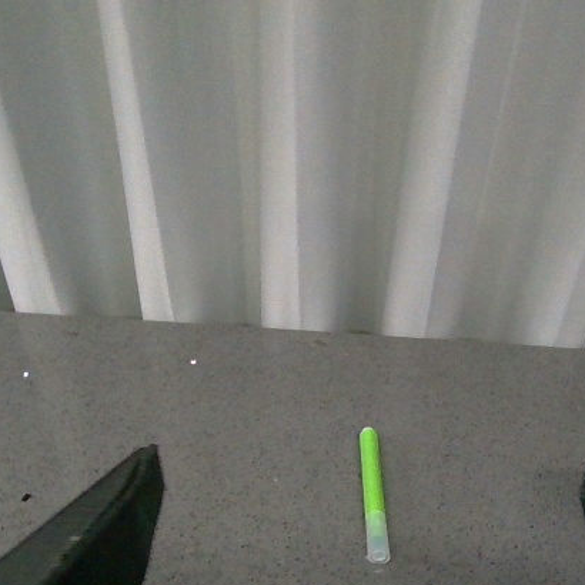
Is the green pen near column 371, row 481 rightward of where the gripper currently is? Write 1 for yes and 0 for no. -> 1
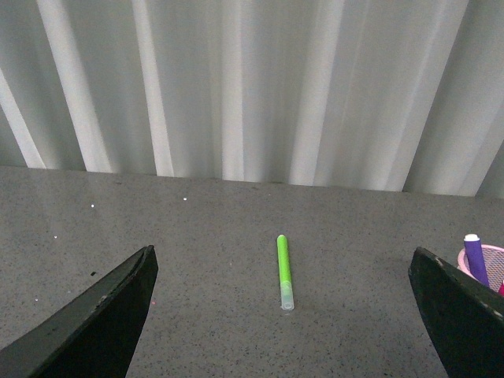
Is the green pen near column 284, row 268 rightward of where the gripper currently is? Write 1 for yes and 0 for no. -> 1
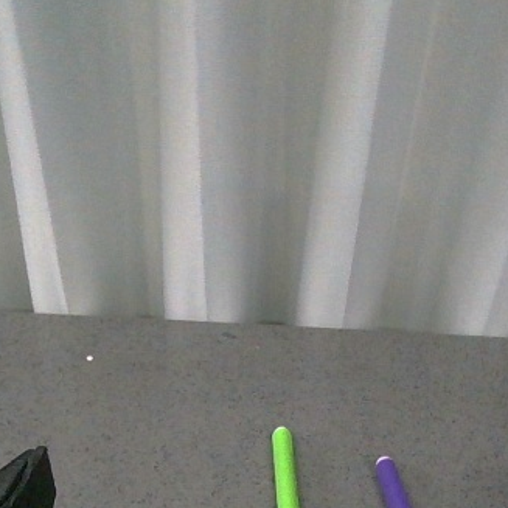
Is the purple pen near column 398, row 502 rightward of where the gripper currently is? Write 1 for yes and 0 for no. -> 1
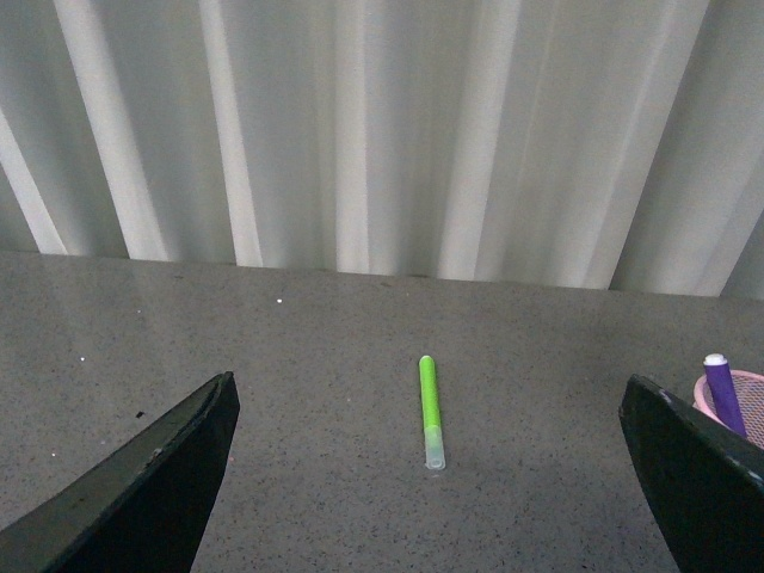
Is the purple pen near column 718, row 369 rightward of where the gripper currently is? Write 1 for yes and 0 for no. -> 1
